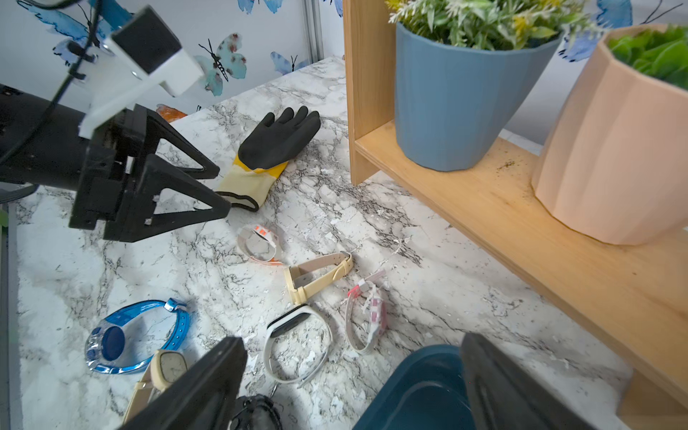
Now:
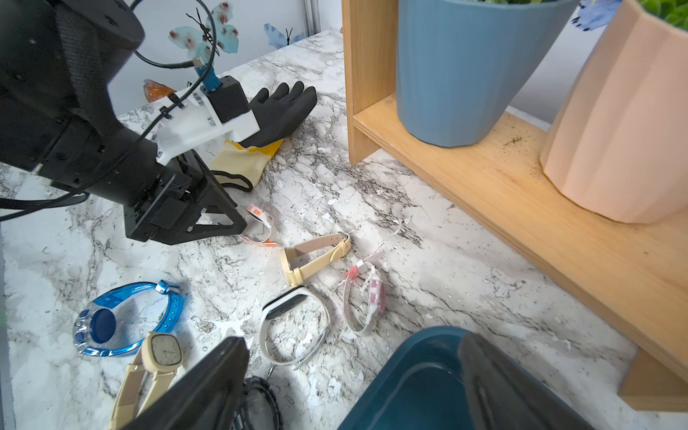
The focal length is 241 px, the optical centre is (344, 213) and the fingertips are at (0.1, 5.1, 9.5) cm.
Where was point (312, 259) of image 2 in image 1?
[315, 278]
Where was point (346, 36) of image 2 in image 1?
[348, 68]
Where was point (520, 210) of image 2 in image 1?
[513, 231]
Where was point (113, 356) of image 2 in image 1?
[122, 373]
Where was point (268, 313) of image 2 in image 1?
[272, 331]
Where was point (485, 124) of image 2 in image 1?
[477, 151]
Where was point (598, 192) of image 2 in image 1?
[586, 216]
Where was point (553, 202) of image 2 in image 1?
[545, 224]
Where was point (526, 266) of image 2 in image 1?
[523, 285]
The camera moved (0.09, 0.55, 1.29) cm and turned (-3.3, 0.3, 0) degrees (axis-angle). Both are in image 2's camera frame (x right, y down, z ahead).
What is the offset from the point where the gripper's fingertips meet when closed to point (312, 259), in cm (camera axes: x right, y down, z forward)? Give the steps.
Same point in image 1: (315, 278)
Lens distortion: small
With the camera's turn undone = (315, 278) rotated by (3.3, -0.3, 0) degrees = (314, 263)
Parallax in y = 263 − 259 = 4 px, too small to triangulate
Depth by eye ≈ 27.7 cm
Right of the camera ≈ -3.7 cm
Down from the camera ≈ 5.0 cm
Offset = (right, down, depth) − fingertips = (-3.7, 5.0, 27.7) − (0.1, 5.1, 9.5) = (-3.8, -0.1, 18.2) cm
Between the fingers? no
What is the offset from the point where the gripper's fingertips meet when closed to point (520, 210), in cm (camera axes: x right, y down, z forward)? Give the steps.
Same point in image 1: (513, 231)
Lens distortion: small
With the camera's turn undone = (513, 231) rotated by (3.3, -0.3, 0) degrees = (511, 217)
Parallax in x = 511 − 520 = -9 px, too small to triangulate
Depth by eye ≈ 21.5 cm
Right of the camera = (x − centre x) × depth / focal length = (520 − 344) × 21.5 / 241 = 15.7 cm
Down from the camera = (y − centre y) × depth / focal length = (210 − 213) × 21.5 / 241 = -0.3 cm
Offset = (right, down, depth) − fingertips = (15.7, -0.3, 21.5) − (0.1, 5.1, 9.5) = (15.6, -5.4, 12.0) cm
Between the fingers? no
